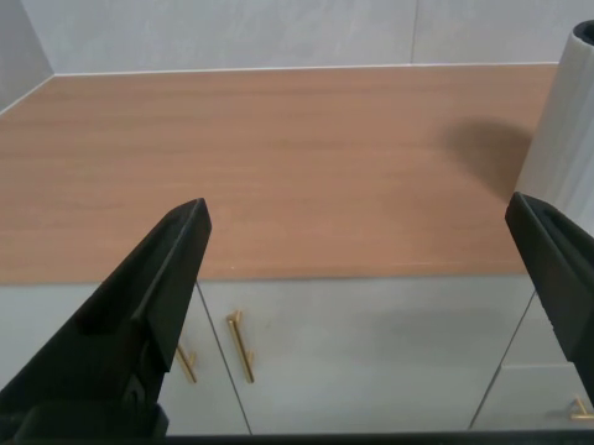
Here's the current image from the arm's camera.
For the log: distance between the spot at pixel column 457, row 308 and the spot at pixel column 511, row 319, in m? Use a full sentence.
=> The distance of the spot at pixel column 457, row 308 from the spot at pixel column 511, row 319 is about 0.082 m.
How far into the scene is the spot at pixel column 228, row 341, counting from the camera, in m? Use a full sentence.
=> The camera depth at the spot at pixel column 228, row 341 is 0.496 m.
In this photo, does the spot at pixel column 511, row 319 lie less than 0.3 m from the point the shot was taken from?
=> no
